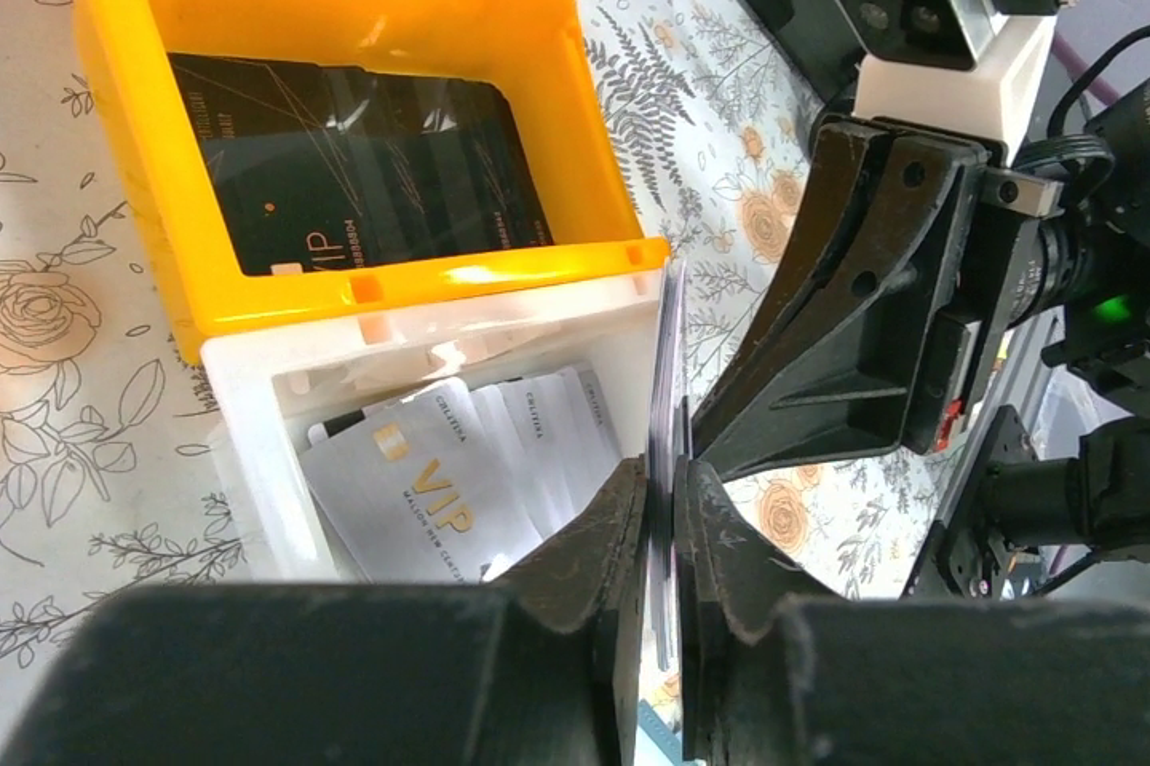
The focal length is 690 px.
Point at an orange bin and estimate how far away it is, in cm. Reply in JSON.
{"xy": [503, 43], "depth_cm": 26.9}
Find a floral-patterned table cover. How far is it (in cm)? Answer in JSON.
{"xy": [109, 495], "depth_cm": 18.3}
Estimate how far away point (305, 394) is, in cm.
21.0
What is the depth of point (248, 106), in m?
0.217
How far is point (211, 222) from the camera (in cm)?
14.3
